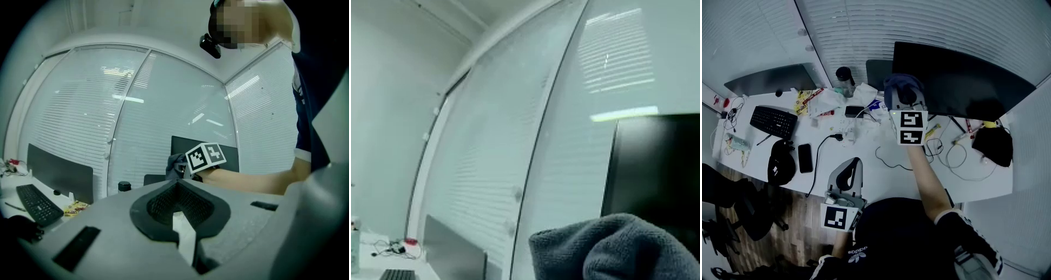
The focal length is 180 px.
Estimate, in the real 3D scene, the distance from pixel column 459, row 126 to the cloth at column 625, row 261. Answer in centimeters.
135.3cm
Estimate, in the real 3D scene, the distance from pixel column 459, row 143 to pixel column 622, row 61. Answer in centimeters.
99.6cm
Estimate, in the real 3D scene, the distance from pixel column 588, row 203 to pixel column 555, row 145. Answer in centimeters.
19.5cm
Estimate, in the real 3D scene, the distance from pixel column 474, row 248 to pixel column 484, row 160. Answer in centimeters.
35.1cm
Is pixel column 474, row 248 more in the foreground than pixel column 588, row 203? Return a boolean.
false
